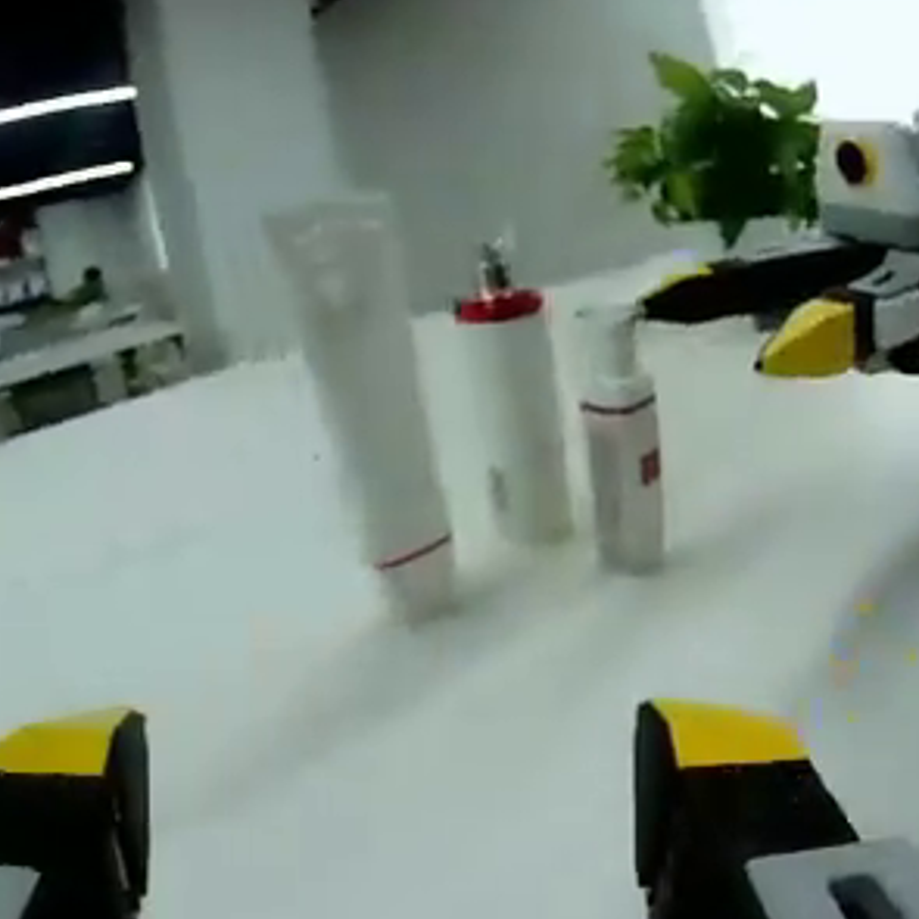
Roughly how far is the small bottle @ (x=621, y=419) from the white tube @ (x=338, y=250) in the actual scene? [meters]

~0.137 meters.

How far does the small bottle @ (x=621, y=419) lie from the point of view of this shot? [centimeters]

~26.9 centimeters.

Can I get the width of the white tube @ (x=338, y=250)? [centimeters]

~4.2 centimeters.

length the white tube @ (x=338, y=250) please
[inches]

~7.2 inches.

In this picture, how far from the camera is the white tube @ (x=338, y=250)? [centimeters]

~25.6 centimeters.

